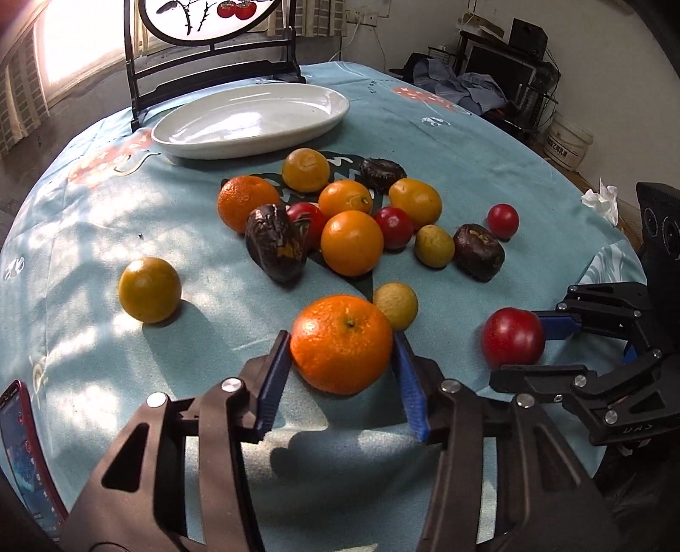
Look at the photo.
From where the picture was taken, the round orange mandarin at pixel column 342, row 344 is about 10 centimeters away.
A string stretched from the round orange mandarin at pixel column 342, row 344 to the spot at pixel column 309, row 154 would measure 16 centimeters.
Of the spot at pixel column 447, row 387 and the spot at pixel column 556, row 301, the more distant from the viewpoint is the spot at pixel column 556, row 301.
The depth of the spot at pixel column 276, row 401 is 8 centimeters.
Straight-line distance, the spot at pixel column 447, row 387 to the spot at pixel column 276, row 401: 6 centimeters.
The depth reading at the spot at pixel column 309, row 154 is 20 centimeters.
